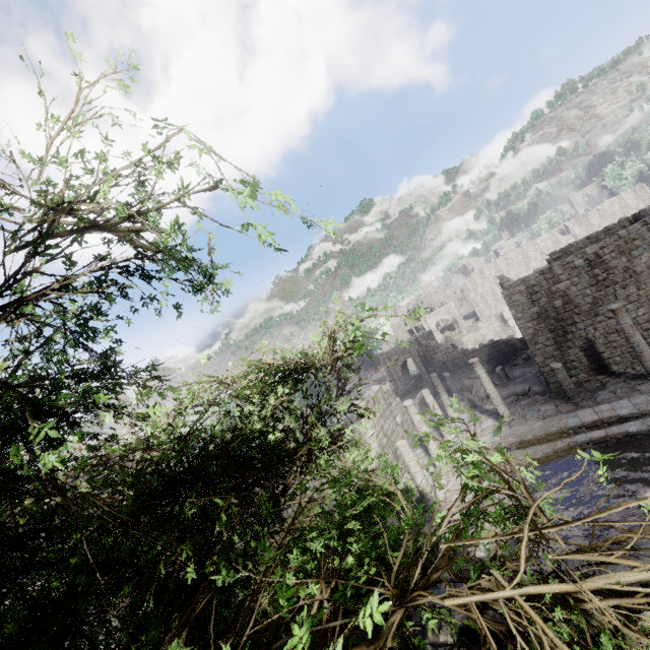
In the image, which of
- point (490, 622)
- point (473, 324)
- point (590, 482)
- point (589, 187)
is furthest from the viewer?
point (589, 187)

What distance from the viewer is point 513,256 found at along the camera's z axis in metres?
61.5

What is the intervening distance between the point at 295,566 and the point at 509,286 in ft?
70.8

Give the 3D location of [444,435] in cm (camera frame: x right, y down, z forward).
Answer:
(743, 686, 2023)

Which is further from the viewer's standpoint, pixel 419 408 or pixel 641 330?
pixel 419 408

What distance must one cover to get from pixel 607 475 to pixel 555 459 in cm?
229

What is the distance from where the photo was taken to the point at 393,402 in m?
22.1

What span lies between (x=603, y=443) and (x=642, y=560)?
6.80m

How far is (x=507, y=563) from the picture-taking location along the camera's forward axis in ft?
5.14

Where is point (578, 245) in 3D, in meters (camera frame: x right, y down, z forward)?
(20.19, -6.35, 25.89)

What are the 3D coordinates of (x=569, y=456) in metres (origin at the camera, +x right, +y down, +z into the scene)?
(10.35, 5.57, 13.77)

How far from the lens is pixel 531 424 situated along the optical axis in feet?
53.8

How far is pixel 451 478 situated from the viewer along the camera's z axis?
52.7 ft

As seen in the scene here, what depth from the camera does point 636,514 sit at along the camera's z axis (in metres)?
9.84

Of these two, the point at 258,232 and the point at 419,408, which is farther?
the point at 419,408

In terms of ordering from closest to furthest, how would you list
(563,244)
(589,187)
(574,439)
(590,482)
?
1. (590,482)
2. (574,439)
3. (563,244)
4. (589,187)

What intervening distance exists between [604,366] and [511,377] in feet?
22.7

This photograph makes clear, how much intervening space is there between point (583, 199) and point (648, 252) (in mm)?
80047

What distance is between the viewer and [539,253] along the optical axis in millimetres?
59531

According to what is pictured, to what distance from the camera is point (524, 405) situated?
64.0 feet

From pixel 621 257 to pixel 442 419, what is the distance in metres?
22.3

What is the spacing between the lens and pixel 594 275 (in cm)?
1817

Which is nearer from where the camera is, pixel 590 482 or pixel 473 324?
pixel 590 482
